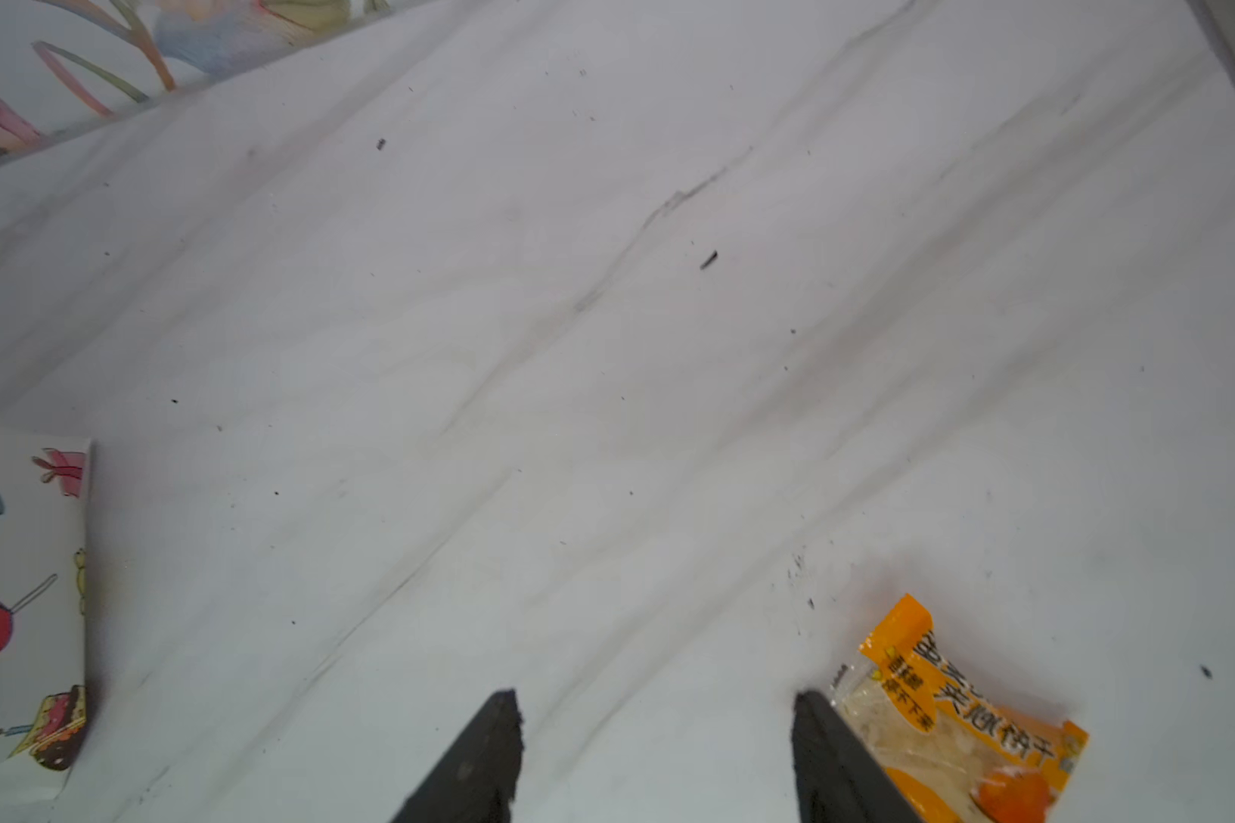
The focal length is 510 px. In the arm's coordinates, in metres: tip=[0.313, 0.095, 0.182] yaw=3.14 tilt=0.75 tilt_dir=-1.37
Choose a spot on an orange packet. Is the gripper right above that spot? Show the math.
Orange packet: pixel (979, 764)
Going straight down, the gripper lands at: (717, 639)
Gap right in the image: about 0.104 m
Gap up in the image: about -0.039 m
Image right, in the arm's axes = (cos(yaw), sin(yaw)) = (cos(3.14), sin(3.14)) = (-1.000, 0.002)
Image up, in the arm's axes = (-sin(yaw), cos(yaw)) = (-0.002, -1.000)
Move = gap right * image right + gap up * image up = 0.104 * (-1.000, 0.002) + (-0.039) * (-0.002, -1.000) = (-0.104, 0.039) m
Target = tip + move = (0.313, 0.095) + (-0.104, 0.039) = (0.209, 0.134) m
Length of the move = sqrt((-0.104)^2 + 0.039^2) = 0.111 m
Lined up (within 0.02 m)? 0.111 >= 0.02, so no
